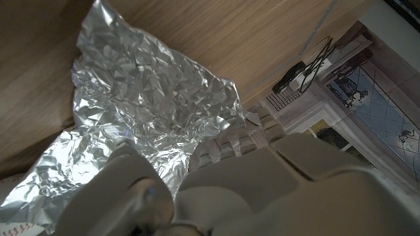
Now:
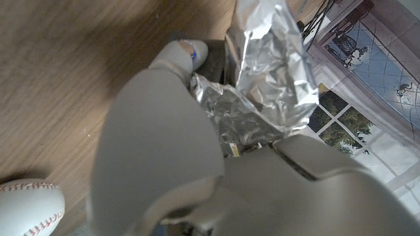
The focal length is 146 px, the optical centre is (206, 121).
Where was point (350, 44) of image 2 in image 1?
[351, 86]
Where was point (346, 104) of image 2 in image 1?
[347, 143]
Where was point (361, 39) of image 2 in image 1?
[361, 83]
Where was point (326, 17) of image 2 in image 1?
[327, 60]
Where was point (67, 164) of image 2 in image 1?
hidden
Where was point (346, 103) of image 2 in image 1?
[347, 142]
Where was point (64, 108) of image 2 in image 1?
hidden
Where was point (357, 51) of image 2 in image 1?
[358, 93]
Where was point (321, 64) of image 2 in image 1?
[322, 101]
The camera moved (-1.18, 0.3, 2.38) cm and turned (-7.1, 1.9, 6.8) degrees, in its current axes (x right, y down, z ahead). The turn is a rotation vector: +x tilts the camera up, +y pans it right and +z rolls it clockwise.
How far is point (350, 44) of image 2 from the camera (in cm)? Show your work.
Match in image 1: (351, 86)
Lens distortion: small, but non-square pixels can throw off triangulation
Depth ≈ 57.9 cm
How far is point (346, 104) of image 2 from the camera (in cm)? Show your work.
Match in image 1: (347, 143)
Lens distortion: small
Corrected for the turn = (347, 143) rotated by (7.1, -1.9, -6.8) degrees = (338, 108)
Shift in x = 338 - 346 = -8 px, too small to triangulate
Depth ≈ 56.7 cm
